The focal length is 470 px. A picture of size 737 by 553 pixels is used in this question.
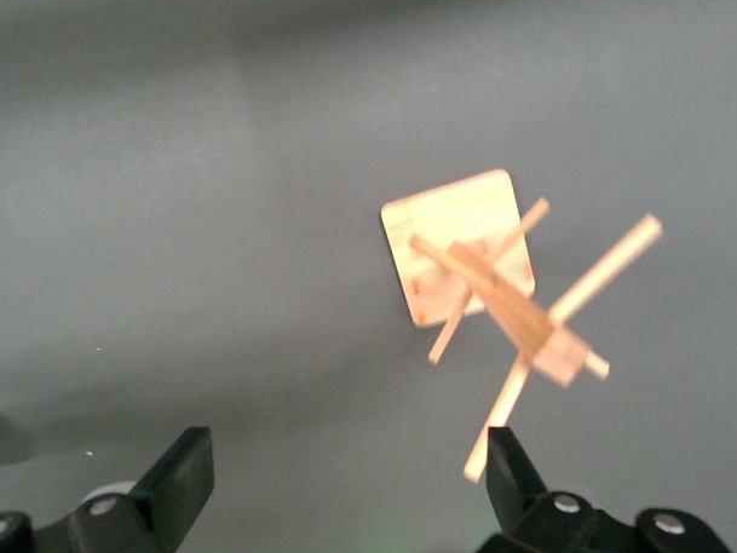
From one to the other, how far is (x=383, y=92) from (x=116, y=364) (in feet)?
1.609

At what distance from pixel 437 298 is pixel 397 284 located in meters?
0.053

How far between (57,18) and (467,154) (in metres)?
0.501

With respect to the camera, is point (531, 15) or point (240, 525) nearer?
point (531, 15)

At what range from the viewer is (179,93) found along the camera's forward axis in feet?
1.813

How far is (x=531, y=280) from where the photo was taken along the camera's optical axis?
59.5 centimetres

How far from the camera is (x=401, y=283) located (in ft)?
1.960

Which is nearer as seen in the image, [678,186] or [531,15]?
[531,15]

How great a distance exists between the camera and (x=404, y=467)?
652mm

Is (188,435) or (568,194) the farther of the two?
(568,194)

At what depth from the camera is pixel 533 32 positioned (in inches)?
21.32

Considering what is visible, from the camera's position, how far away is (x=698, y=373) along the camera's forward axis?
2.063 ft

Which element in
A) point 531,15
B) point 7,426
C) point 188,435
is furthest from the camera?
point 7,426

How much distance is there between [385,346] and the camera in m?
0.616

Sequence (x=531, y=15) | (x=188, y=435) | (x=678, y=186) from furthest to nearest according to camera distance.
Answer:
(x=678, y=186), (x=531, y=15), (x=188, y=435)

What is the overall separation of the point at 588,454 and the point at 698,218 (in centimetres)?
34.8

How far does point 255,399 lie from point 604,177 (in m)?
0.533

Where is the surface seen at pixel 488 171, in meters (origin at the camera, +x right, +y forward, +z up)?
(0.147, 0.573, 0.129)

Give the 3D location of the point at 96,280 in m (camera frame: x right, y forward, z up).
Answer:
(-0.348, 0.597, -0.005)

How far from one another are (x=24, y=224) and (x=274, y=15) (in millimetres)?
401

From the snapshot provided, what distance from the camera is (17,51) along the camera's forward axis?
0.543 meters

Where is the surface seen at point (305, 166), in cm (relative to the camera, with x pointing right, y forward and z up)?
(-7.6, 57.0, 13.4)

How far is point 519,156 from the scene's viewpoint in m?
0.570
